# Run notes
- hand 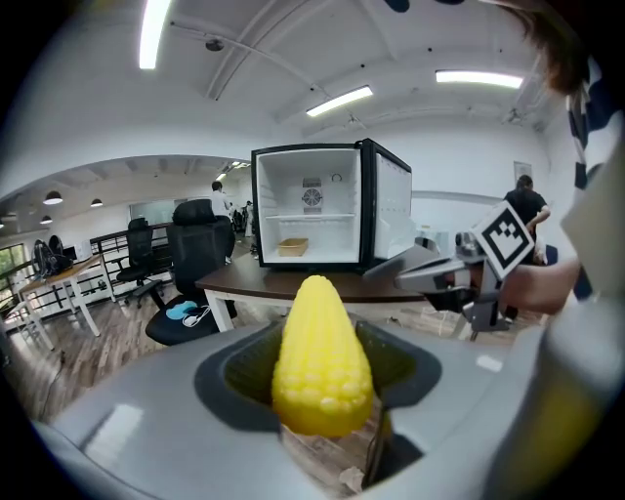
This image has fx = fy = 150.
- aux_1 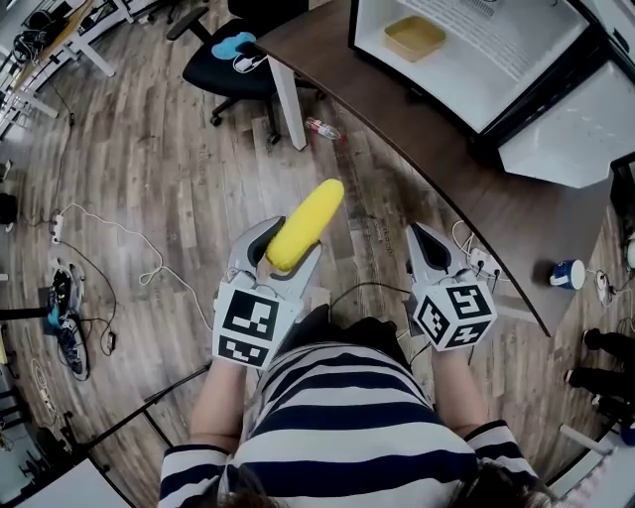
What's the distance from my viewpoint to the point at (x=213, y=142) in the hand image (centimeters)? 230
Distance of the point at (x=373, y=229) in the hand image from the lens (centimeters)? 50
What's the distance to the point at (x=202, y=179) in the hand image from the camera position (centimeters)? 357
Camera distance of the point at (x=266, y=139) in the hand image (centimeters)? 302
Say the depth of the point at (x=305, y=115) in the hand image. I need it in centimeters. 270
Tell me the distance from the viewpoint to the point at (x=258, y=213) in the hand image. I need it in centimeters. 55
